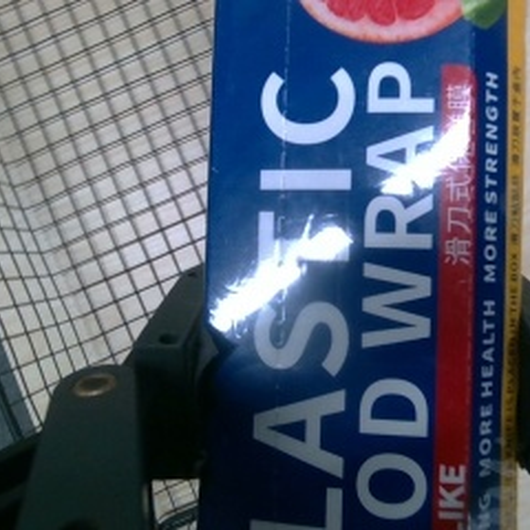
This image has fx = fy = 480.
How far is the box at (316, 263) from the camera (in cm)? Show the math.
True size: about 5.1 cm
Edge pixels: (207, 261), (518, 268)
Apparent size = sqrt((518 - 207)^2 + (268 - 261)^2) = 311 px
Depth = focal length * true size / apparent size = 480 * 5.1 / 311 = 7.9 cm
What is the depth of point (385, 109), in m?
0.075
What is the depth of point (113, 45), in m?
0.255
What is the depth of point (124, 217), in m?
0.256
